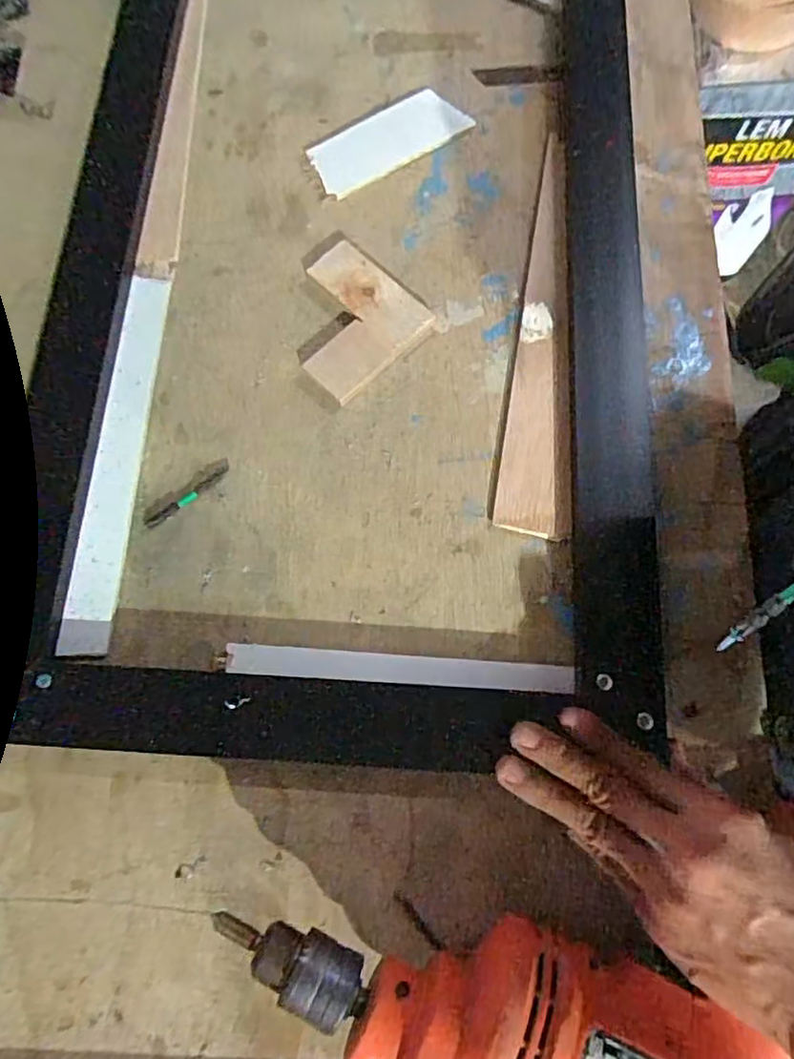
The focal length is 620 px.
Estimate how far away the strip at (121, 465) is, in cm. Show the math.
Edges: (145, 277), (79, 657)
Real span: about 25.1 cm
Apparent span = sqrt((145 - 79)^2 + (657 - 277)^2) = 386 px
Depth = focal length * real span / apparent span = 620 * 25.1 / 386 = 40.3 cm
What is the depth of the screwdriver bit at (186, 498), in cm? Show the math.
Edges: (145, 526), (228, 461)
Real span: about 6.7 cm
Apparent span = sqrt((228 - 145)^2 + (526 - 461)^2) = 105 px
Depth = focal length * real span / apparent span = 620 * 6.7 / 105 = 39.6 cm
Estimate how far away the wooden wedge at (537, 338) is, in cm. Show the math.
Edges: (550, 132), (550, 540)
Real span: about 28.0 cm
Apparent span = 540 - 132 = 408 px
Depth = focal length * real span / apparent span = 620 * 28.0 / 408 = 42.5 cm
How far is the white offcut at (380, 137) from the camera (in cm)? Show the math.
Edges: (319, 181), (456, 107)
Real span: about 11.9 cm
Apparent span = sqrt((456 - 319)^2 + (181 - 107)^2) = 156 px
Depth = focal length * real span / apparent span = 620 * 11.9 / 156 = 47.3 cm
